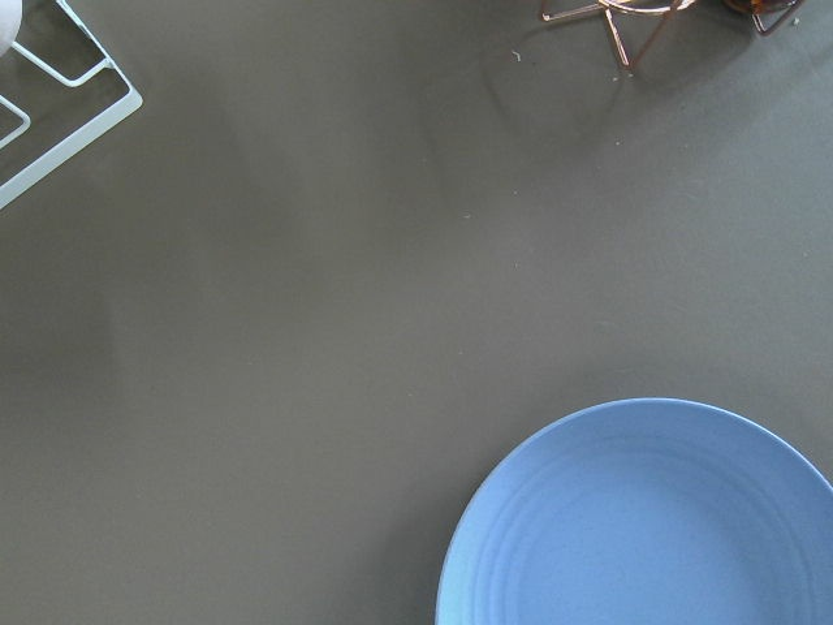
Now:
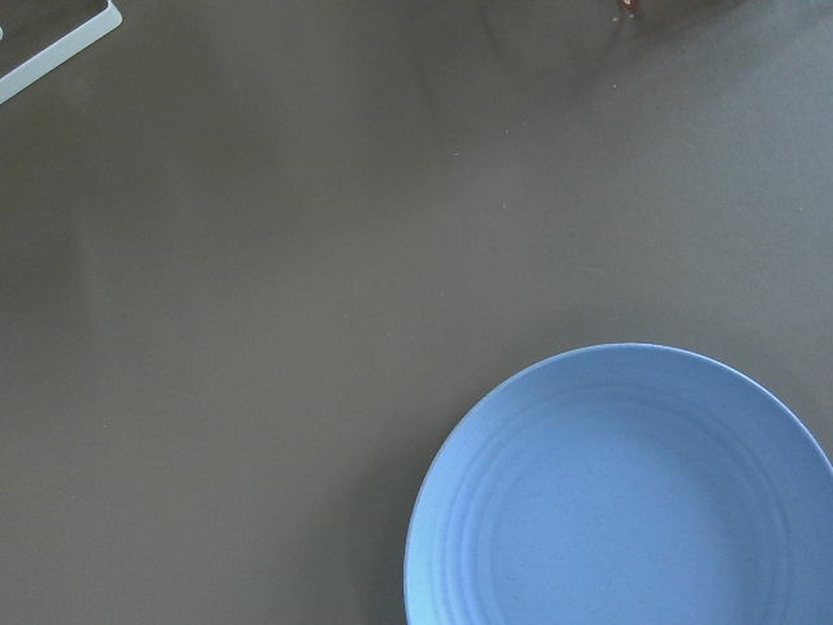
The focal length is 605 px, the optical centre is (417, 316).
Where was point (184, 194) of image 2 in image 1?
[208, 266]
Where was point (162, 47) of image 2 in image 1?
[181, 125]
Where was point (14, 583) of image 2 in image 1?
out of view
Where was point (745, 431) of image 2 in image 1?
[761, 479]
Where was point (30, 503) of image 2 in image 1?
[70, 573]
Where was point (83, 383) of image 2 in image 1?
[118, 454]
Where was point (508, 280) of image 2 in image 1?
[523, 336]
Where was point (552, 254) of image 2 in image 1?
[565, 309]
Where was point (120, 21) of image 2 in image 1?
[140, 104]
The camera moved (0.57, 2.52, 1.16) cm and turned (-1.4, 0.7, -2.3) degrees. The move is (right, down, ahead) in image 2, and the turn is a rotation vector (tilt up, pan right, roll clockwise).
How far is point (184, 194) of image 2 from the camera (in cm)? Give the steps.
Same point in image 1: (208, 266)
Lens distortion: small
Without the rotation = (208, 266) rotated by (1.4, -0.7, 2.3) degrees = (202, 242)
Shift in y = 242 - 194 = 48 px
Pixels from centre = 242 - 316 = -74 px
Depth = (focal length * move down - pixels from centre * move ahead) / shift = (605 * 2.52 - (-74) * 1.16) / 48 = (1524.6 - (-85.84)) / 48 = 1610.44 / 48 = 33.6 cm
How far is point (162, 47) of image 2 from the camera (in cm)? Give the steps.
Same point in image 1: (181, 125)
Lens distortion: small
Without the rotation = (181, 125) rotated by (1.4, -0.7, 2.3) degrees = (179, 98)
Shift in y = 98 - 47 = 51 px
Pixels from centre = 98 - 316 = -218 px
Depth = (focal length * move down - pixels from centre * move ahead) / shift = (605 * 2.52 - (-218) * 1.16) / 51 = (1524.6 - (-252.88)) / 51 = 1777.48 / 51 = 34.9 cm
